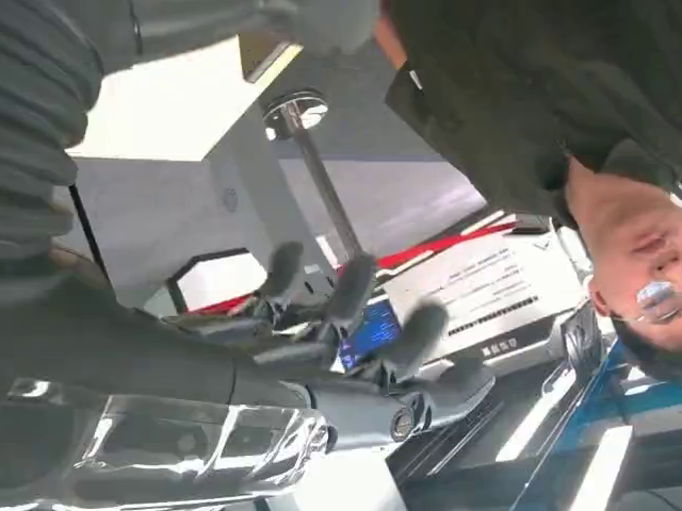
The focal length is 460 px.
1. Is point (139,245) nearer to the point the photo was taken from than point (134,203)? (Y/N)
N.
2. From where the camera is, is point (108,225) the more distant one compared to point (240,161)? (Y/N)
Y.
3. How far away does point (640,445) sit from the point where this was shot?
Roughly 2.96 m.
4. In this image, is point (578,462) over 2 m away from the camera? (Y/N)
Y.
5. please estimate depth for point (157,226)
Roughly 2.89 m.
6. Could you work out the distance between point (139,245) and point (578,462)?
Roughly 3.41 m.
7. Length of the straight line joining point (157,226) and point (134,203)?
Roughly 0.39 m.
